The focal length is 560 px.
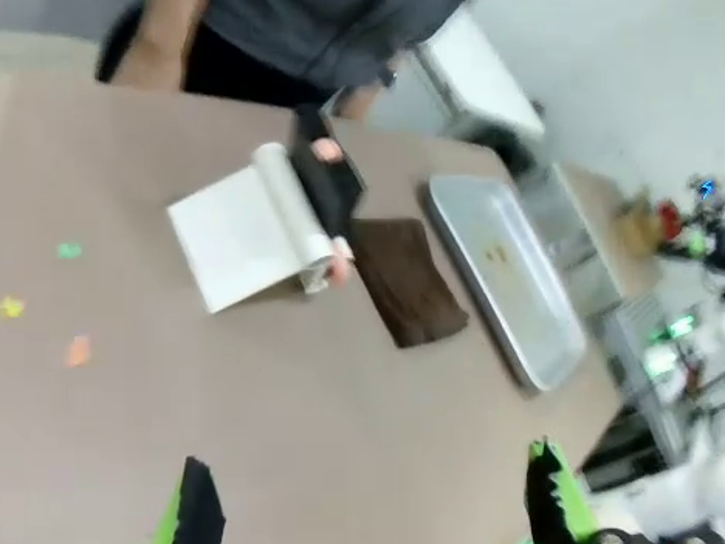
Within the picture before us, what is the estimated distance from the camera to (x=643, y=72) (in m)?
3.572

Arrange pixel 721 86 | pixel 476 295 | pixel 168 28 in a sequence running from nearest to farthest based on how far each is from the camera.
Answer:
pixel 168 28 → pixel 476 295 → pixel 721 86

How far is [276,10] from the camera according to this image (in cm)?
63.6

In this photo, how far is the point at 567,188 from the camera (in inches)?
85.90

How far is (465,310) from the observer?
0.728 m

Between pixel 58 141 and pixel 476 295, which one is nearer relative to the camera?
pixel 58 141

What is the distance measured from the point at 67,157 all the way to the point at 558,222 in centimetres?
399.0

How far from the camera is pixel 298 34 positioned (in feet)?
2.198

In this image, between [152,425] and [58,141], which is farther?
[58,141]

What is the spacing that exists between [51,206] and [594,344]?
40.31 inches

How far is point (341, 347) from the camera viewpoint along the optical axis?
1.772 feet

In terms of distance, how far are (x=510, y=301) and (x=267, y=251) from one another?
534 millimetres

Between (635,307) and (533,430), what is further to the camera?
(635,307)

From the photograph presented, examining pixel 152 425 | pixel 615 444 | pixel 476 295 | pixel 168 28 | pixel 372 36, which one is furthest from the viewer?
pixel 615 444

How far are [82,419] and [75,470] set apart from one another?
1.40 inches

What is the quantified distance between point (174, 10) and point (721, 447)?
2827mm

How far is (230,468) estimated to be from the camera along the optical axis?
0.389 metres

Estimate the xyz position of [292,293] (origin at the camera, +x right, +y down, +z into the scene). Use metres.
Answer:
(-0.067, 0.020, 0.526)

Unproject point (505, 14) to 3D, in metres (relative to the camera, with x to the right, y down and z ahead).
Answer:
(0.877, -1.571, 3.100)

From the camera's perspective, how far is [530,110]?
1.851 metres

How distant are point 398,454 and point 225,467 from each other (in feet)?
0.646

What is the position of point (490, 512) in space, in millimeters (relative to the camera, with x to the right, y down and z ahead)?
(148, 268, 580)

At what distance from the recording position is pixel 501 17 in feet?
10.250
